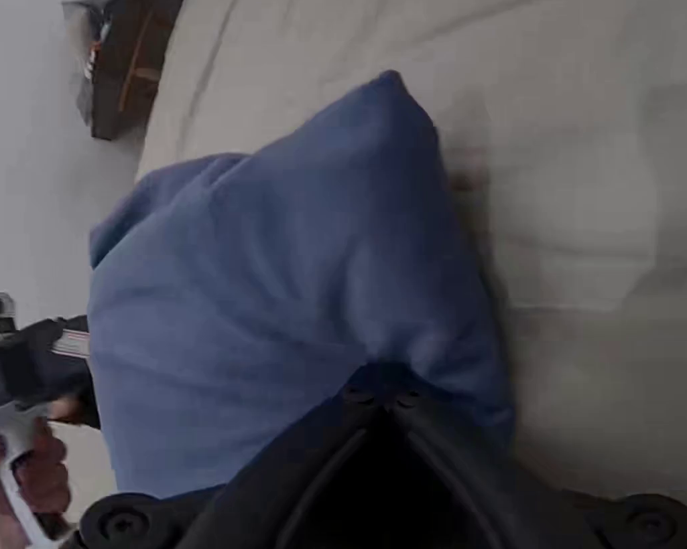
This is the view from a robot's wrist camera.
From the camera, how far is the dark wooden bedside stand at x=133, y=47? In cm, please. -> Roughly 110.7 cm from the viewpoint.
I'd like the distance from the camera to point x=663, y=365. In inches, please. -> 2.4 in or so.
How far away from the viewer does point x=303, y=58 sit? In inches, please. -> About 7.2 in.
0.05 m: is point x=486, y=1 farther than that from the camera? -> yes
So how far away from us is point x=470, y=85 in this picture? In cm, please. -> Somewhere near 9.7 cm.
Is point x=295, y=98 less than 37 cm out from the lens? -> yes
